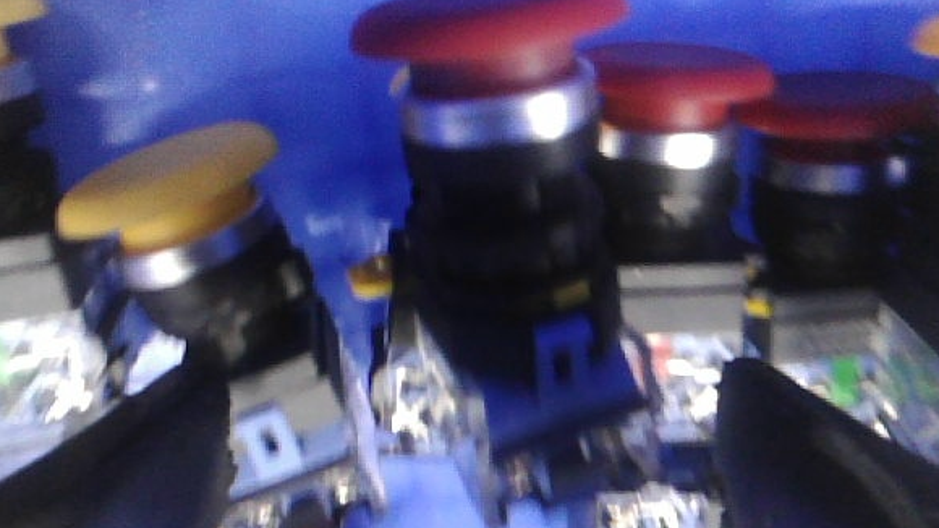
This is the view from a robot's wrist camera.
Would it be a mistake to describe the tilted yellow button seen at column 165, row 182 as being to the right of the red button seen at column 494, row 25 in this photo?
yes

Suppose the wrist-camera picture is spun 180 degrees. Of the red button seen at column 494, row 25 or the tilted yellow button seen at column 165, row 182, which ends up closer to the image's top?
the tilted yellow button

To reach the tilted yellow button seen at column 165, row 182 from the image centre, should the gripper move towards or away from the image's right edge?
away from

